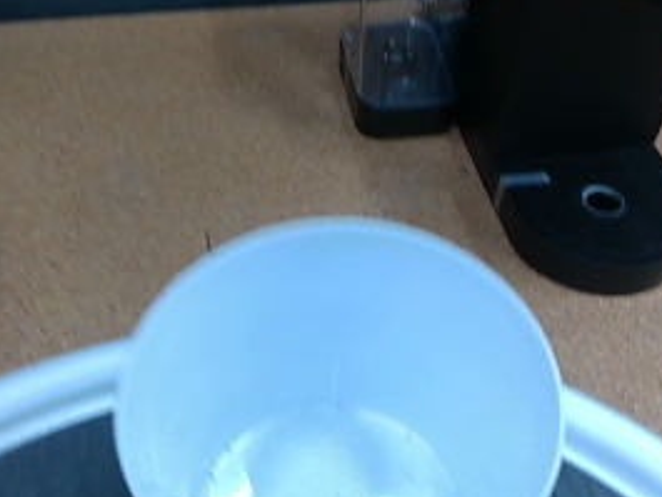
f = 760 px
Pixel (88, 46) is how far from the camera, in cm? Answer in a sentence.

Pixel (88, 46) sits 65.4cm from the camera.

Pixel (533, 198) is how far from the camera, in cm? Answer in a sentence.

Pixel (533, 198) appears at a camera distance of 49.5cm.

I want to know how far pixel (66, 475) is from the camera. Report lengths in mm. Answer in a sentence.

Pixel (66, 475) lies at roughly 198mm from the camera.

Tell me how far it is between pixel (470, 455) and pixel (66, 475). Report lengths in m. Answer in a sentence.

Measured point to point, pixel (470, 455) and pixel (66, 475) are 0.103m apart.

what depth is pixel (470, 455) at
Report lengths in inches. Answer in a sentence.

Seen from the camera, pixel (470, 455) lies at a depth of 6.7in.

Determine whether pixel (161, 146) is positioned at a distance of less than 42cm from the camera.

no

